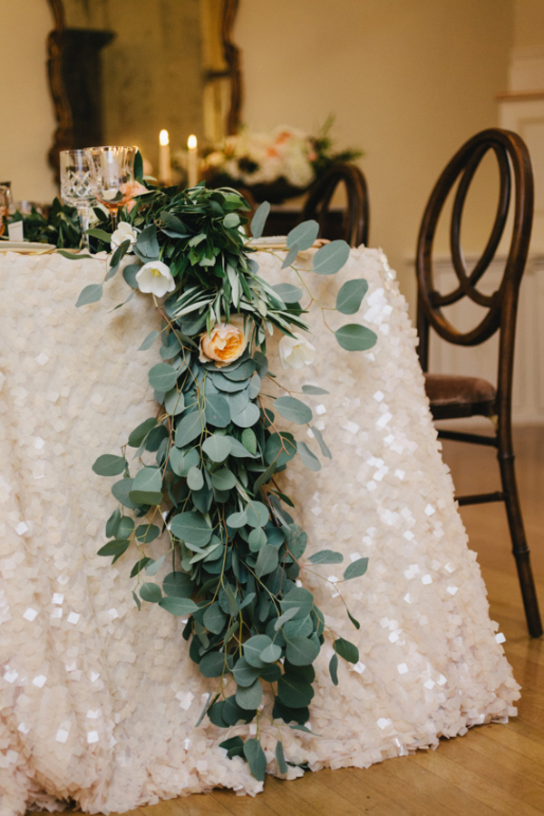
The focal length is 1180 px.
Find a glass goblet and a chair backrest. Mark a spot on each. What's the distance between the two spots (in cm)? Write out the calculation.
Glass goblet: at (77, 187), depth ≈ 188.5 cm
Chair backrest: at (467, 278), depth ≈ 237.3 cm
Difference across the image ≈ 71.1 cm
Depth difference = 237.3 - 188.5 = 48.8 cm
Distance = sqrt(difference across the image^2 + depth difference^2) = sqrt(71.1^2 + 48.8^2) = 86.2 cm
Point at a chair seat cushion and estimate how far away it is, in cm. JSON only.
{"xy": [459, 394], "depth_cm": 227.1}
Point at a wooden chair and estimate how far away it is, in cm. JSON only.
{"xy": [352, 211], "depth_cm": 283.9}
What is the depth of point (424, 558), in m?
1.780
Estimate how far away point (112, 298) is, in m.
1.676
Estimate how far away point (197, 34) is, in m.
4.116
